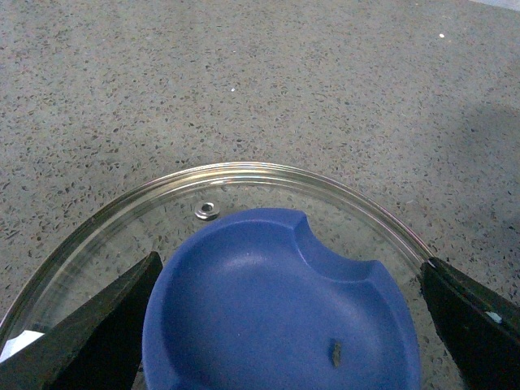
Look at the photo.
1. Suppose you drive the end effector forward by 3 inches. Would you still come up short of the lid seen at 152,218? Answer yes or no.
No.
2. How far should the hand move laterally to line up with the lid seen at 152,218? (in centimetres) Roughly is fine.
Best guess: 5 centimetres to the left.
